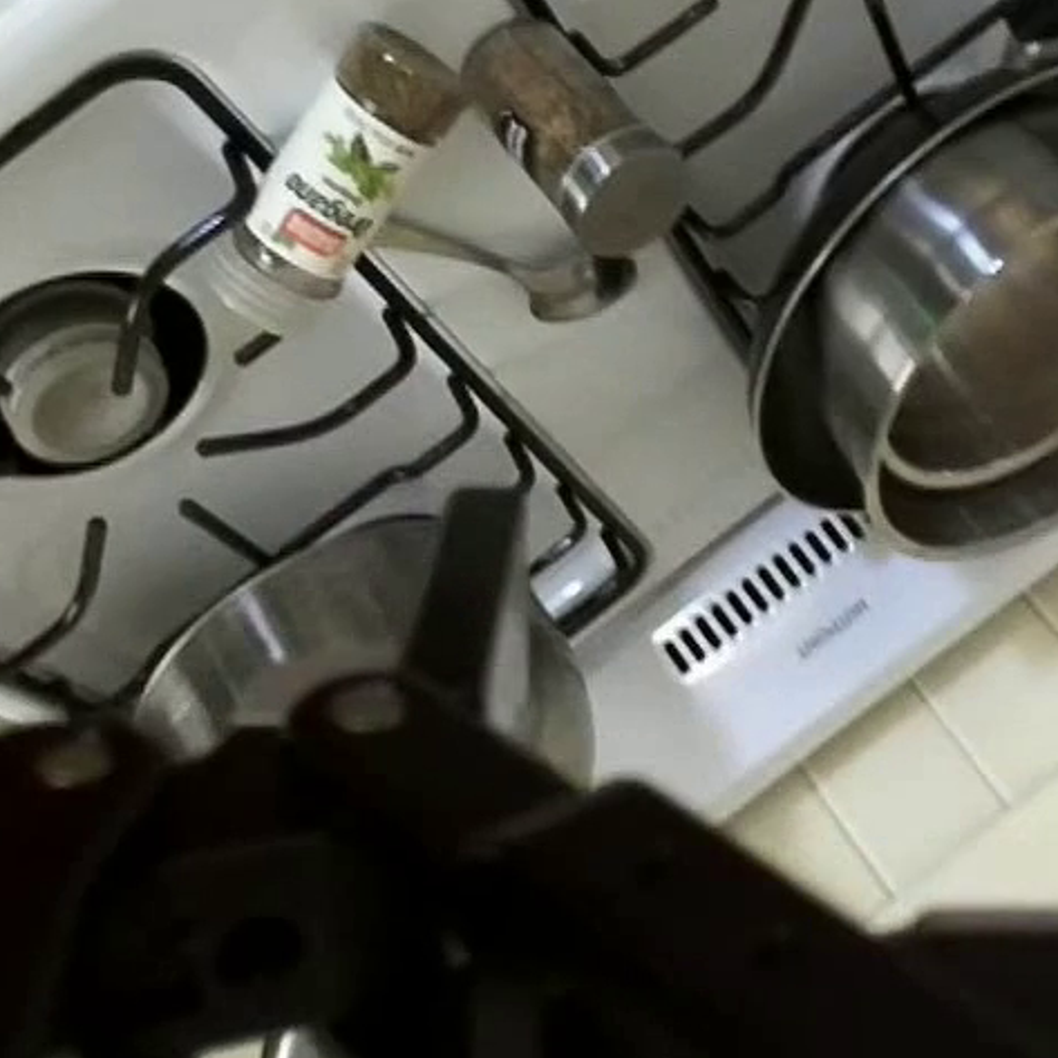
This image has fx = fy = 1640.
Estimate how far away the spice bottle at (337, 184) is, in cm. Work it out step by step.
Real span: about 4.4 cm
Edge pixels: (280, 146), (386, 217)
Span in the image = sqrt((386 - 280)^2 + (217 - 146)^2) = 128 px
Depth = focal length * real span / span in the image = 1640 * 4.4 / 128 = 56.4 cm
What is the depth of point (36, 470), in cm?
64.1
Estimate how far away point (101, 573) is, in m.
0.70
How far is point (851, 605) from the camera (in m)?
0.87
